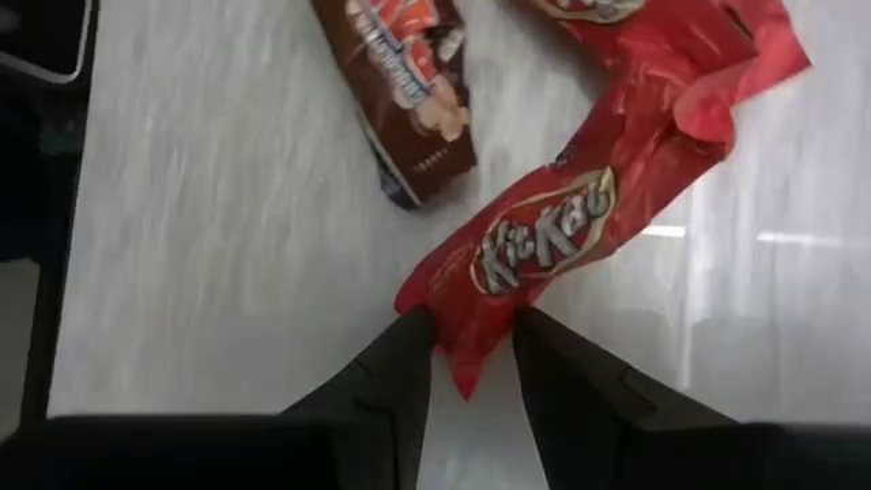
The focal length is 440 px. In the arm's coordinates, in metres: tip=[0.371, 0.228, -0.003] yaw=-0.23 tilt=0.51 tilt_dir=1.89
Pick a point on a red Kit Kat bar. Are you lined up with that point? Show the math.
Red Kit Kat bar: at (558, 237)
Going straight down, the gripper lands at: (478, 320)
Offset right in the image ≈ 0.020 m
Offset up in the image ≈ 0.018 m
Image right, in the arm's axes = (cos(yaw), sin(yaw)) = (cos(-0.23), sin(-0.23)) = (0.974, -0.228)
Image up, in the arm's axes = (-sin(yaw), cos(yaw)) = (0.228, 0.974)
Move = offset right × image right + offset up × image up = 0.020 × (0.974, -0.228) + 0.018 × (0.228, 0.974) = (0.024, 0.013) m
New position = tip + move = (0.371, 0.228) + (0.024, 0.013) = (0.395, 0.241) m
Length of the move = √(0.024² + 0.013²) = 0.027 m
Lined up (within 0.02 m)? 0.027 ≥ 0.02, so no
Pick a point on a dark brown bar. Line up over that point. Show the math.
Dark brown bar: at (396, 68)
Going straight down, the gripper lands at: (478, 320)
Offset right in the image ≈ -0.009 m
Offset up in the image ≈ 0.051 m
Image right, in the arm's axes = (cos(yaw), sin(yaw)) = (cos(-0.23), sin(-0.23)) = (0.974, -0.228)
Image up, in the arm's axes = (-sin(yaw), cos(yaw)) = (0.228, 0.974)
Move = offset right × image right + offset up × image up = -0.009 × (0.974, -0.228) + 0.051 × (0.228, 0.974) = (0.003, 0.052) m
New position = tip + move = (0.371, 0.228) + (0.003, 0.052) = (0.374, 0.280) m
Length of the move = √(0.003² + 0.052²) = 0.052 m
Already lined up (within 0.02 m)? 0.052 ≥ 0.02, so no
